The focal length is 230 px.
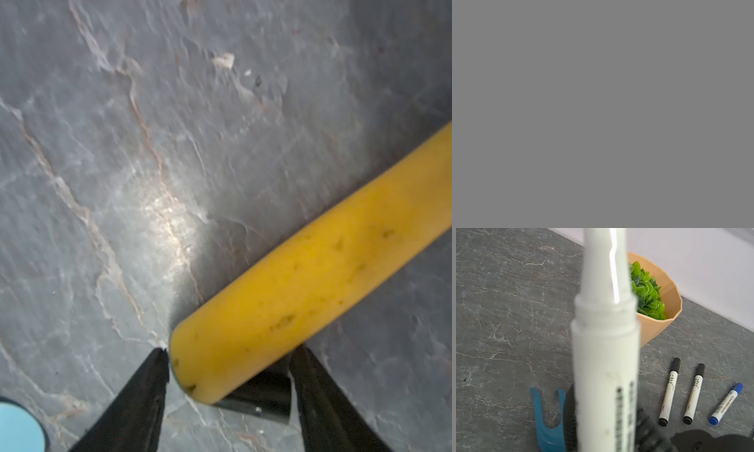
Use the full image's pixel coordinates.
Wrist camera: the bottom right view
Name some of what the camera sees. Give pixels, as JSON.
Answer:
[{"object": "uncapped pen", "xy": [604, 361]}]

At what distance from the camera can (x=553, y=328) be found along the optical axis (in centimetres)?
38.5

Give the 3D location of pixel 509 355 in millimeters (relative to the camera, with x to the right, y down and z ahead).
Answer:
(-138, 21, 327)

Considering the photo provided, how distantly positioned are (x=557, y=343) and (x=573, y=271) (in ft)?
0.599

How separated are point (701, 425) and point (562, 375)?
24.9 cm

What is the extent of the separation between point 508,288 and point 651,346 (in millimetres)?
284

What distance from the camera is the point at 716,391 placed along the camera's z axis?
466 millimetres

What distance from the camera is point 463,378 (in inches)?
11.26

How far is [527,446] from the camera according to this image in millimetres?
276

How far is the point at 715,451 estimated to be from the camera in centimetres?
11.6

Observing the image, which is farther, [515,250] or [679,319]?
[679,319]

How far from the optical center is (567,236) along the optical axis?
22.08 inches

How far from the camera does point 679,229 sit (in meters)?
0.536

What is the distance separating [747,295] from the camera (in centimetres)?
62.1

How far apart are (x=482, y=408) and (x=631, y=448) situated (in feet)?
0.885

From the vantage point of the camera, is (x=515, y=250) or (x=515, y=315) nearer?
(x=515, y=315)

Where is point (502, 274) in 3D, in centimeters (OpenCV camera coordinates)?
(-18.4, -10.9, 40.4)
